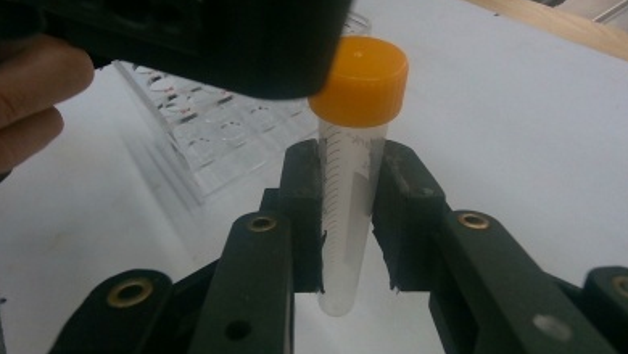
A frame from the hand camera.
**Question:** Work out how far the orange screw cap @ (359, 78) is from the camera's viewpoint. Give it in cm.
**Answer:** About 5.7 cm.

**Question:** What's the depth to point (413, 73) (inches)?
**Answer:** About 12.6 in.

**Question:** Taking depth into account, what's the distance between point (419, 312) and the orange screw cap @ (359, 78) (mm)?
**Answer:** About 163 mm.

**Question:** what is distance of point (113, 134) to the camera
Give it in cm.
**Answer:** About 28.9 cm.

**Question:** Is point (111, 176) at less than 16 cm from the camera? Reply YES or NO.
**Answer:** NO.

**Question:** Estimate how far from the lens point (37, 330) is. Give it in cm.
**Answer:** About 19.2 cm.

